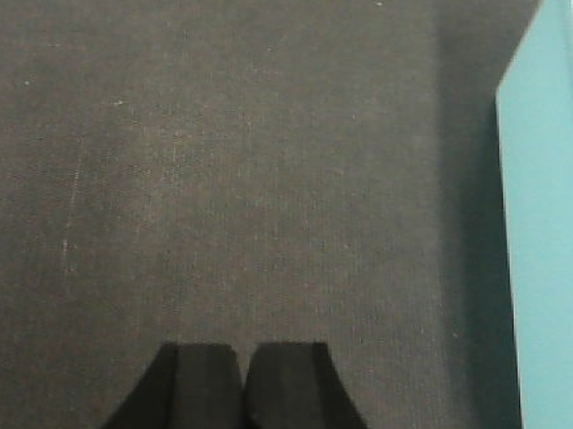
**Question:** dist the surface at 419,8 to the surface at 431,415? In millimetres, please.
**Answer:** About 243 millimetres

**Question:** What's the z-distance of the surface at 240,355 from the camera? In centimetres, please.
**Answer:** About 30.2 centimetres

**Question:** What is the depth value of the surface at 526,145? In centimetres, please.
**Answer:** About 32.9 centimetres

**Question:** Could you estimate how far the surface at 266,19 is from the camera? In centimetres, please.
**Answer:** About 39.6 centimetres

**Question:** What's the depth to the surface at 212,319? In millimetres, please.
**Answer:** About 315 millimetres

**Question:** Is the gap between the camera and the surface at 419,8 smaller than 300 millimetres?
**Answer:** No

